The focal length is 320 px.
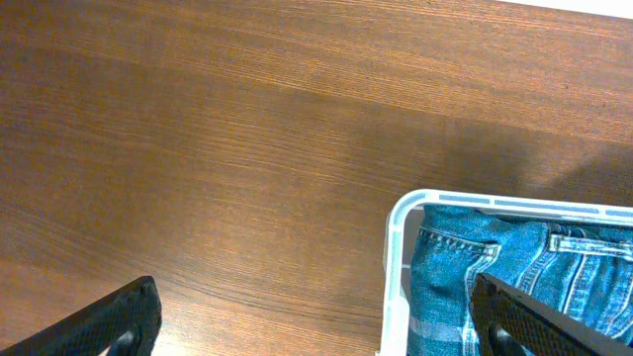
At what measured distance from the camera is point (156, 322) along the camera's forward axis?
9.5 centimetres

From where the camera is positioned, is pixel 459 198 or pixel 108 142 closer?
pixel 459 198

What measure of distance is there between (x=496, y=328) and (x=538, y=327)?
1.8cm

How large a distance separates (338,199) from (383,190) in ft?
0.18

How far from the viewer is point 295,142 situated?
1.287 feet

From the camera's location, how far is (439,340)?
0.895 feet

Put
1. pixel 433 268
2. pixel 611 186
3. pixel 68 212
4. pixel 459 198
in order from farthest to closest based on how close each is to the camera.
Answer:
pixel 68 212 > pixel 611 186 > pixel 433 268 > pixel 459 198

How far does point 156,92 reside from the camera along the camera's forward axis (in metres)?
0.41

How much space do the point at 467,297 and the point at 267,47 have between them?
13.79 inches

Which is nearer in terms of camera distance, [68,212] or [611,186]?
[611,186]

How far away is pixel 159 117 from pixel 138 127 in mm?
30

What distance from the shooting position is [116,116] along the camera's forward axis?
0.41 metres

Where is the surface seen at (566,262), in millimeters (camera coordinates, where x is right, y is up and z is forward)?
(205, -69, 262)

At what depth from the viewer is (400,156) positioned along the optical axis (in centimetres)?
38.5

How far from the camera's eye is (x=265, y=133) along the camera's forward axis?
15.55 inches

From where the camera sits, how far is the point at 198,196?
1.298 feet

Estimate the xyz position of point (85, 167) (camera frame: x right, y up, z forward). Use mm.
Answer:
(-295, 15, 405)

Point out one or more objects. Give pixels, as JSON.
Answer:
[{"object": "jeans", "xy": [495, 272]}]
